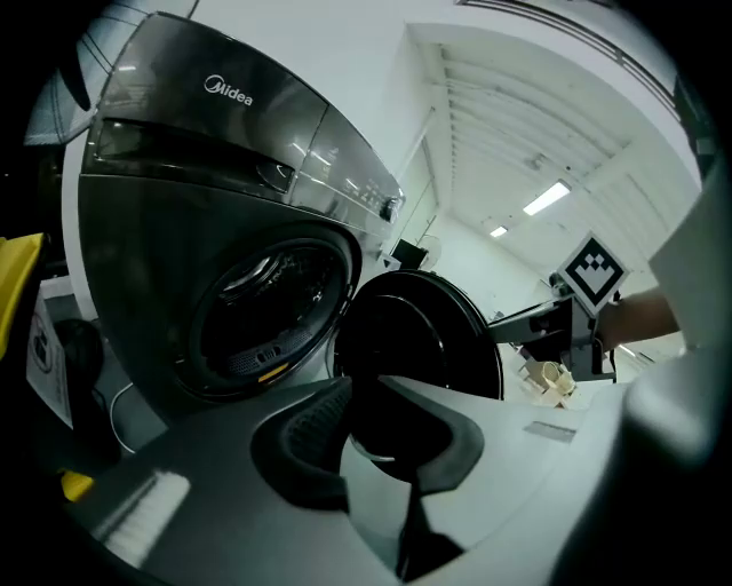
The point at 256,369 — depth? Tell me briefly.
Around 37 cm.

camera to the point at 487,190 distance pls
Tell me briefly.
That's 281 cm.

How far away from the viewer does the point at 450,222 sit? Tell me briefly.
Roughly 506 cm from the viewpoint.

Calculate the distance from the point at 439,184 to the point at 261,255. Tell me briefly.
Estimated: 460 cm.

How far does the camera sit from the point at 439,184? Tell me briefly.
The depth is 355 cm.

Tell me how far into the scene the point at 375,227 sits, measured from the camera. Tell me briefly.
Depth: 39 cm.

